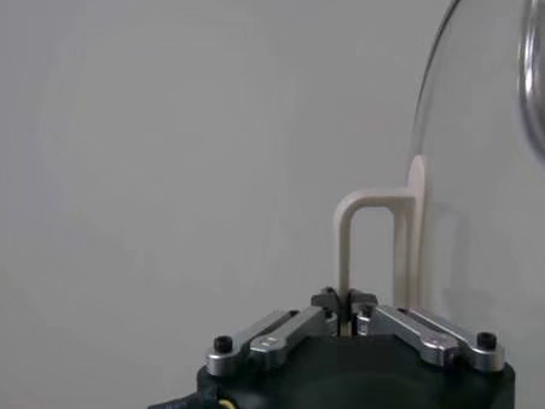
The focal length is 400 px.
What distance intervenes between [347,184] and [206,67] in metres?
0.27

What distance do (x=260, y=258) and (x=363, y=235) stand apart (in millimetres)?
158

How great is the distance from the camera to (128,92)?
0.62 meters

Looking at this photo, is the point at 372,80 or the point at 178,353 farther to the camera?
the point at 178,353

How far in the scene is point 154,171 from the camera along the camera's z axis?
0.63m

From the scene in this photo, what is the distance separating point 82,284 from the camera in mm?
678

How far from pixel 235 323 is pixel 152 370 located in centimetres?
16.3

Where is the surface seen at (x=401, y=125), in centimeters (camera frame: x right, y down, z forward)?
(18.2, -11.1, 54.0)

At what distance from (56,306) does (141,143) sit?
1.012 ft

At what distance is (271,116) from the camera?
1.896 feet

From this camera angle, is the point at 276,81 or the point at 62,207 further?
the point at 62,207

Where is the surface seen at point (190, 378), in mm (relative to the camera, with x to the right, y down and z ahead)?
(-129, 277, 652)

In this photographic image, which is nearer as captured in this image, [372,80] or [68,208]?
[372,80]

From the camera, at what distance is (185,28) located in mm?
591

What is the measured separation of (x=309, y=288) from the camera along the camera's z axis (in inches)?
23.36

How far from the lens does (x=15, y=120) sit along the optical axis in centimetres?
66.5

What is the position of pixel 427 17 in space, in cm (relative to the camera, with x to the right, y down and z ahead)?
(21.2, -25.6, 52.0)

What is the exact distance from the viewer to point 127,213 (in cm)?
64.7

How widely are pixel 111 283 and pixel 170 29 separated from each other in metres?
0.40

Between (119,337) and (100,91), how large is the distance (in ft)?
1.27

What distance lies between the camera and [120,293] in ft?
2.18
